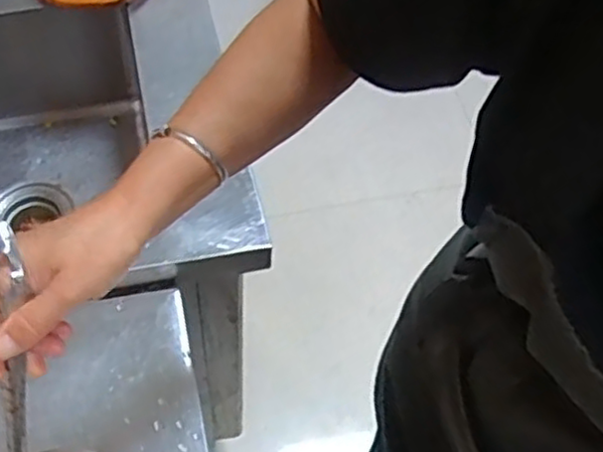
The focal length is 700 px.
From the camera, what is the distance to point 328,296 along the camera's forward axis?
1.539m

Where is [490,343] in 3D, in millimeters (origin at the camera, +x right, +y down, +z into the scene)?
(120, 76, 477)

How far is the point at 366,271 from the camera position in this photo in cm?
157.9

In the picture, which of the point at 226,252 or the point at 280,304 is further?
the point at 280,304

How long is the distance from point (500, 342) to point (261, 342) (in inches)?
40.37

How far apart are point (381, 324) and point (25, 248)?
1227mm

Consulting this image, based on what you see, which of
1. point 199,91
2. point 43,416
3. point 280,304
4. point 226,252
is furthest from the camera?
point 280,304

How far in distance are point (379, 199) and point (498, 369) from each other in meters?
1.167

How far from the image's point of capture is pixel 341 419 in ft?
4.681

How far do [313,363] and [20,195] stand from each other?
0.763m

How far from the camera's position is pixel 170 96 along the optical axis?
2.588ft

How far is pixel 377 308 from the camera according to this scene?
1561 mm

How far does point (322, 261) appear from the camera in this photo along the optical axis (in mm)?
1552

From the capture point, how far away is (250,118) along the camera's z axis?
0.445m

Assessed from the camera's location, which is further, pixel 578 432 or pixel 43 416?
pixel 43 416

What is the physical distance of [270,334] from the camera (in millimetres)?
1472

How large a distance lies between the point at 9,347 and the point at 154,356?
27.3 centimetres

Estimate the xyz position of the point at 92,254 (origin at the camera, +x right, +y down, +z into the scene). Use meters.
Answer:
(-0.118, 0.016, 0.385)

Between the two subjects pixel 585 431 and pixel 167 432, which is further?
pixel 167 432

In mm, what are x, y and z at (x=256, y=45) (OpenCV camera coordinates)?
(-30, -116, 456)

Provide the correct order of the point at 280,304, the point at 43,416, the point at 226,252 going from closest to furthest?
the point at 43,416 → the point at 226,252 → the point at 280,304

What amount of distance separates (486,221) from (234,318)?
0.539 meters

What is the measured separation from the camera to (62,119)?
987 millimetres
